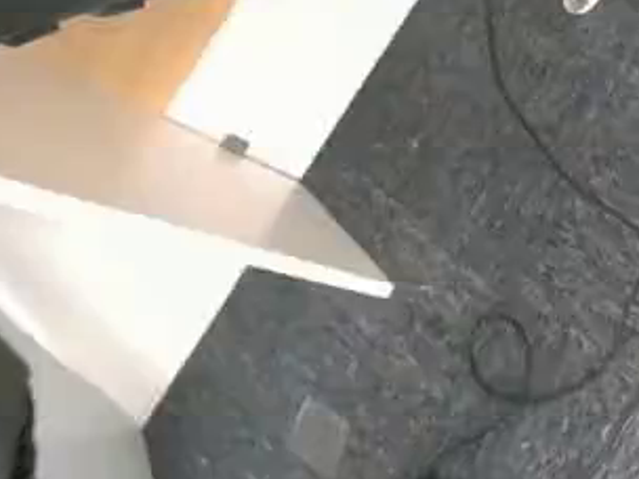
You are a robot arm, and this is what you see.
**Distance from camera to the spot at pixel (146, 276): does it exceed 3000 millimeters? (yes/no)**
no

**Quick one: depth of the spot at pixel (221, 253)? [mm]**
794 millimeters

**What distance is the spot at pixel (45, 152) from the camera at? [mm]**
737 millimeters

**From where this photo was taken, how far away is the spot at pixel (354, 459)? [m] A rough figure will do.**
0.93 meters

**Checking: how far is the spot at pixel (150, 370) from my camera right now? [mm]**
1221 millimeters

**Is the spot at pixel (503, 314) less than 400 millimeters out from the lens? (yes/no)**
no

